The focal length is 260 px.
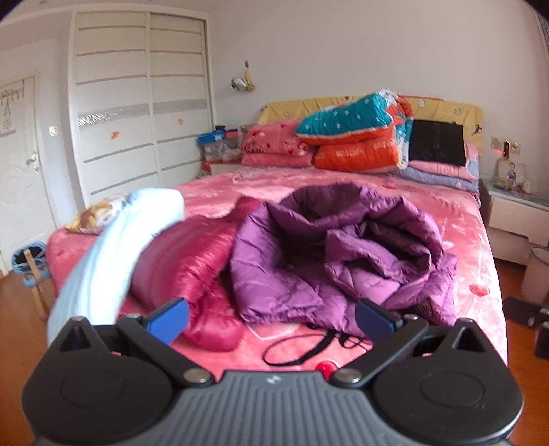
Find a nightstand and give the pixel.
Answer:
(514, 220)

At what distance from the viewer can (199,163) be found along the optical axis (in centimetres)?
265.5

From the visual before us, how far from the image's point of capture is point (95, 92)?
1524mm

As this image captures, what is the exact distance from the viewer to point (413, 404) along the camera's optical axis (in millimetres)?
46

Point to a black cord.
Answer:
(298, 350)

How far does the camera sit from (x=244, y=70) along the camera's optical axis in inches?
85.07

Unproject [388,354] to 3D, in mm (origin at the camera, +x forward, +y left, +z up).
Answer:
(68, -36, -36)

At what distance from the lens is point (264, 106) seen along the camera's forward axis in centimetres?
220.8

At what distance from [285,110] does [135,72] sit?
1.468 metres

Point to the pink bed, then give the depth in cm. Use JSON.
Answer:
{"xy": [456, 220], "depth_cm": 76.3}

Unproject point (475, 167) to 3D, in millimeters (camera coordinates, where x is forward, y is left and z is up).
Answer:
(1058, -1139, 395)

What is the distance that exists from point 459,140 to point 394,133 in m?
0.424

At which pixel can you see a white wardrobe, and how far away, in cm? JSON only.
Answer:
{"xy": [137, 113], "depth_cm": 191.8}

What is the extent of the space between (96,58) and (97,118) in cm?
58.5

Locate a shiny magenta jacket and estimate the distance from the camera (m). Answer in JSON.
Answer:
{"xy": [191, 267], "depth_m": 0.362}

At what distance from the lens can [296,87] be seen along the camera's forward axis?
1.944 metres

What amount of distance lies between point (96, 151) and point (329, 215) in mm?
2075

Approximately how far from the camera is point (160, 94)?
2.054m

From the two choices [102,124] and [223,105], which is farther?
[223,105]

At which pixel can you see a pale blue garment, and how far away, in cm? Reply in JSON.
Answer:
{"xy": [113, 254], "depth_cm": 38.8}

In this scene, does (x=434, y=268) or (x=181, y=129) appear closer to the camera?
(x=434, y=268)

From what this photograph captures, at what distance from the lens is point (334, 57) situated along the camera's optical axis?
163.1 cm

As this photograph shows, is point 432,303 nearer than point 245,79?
Yes
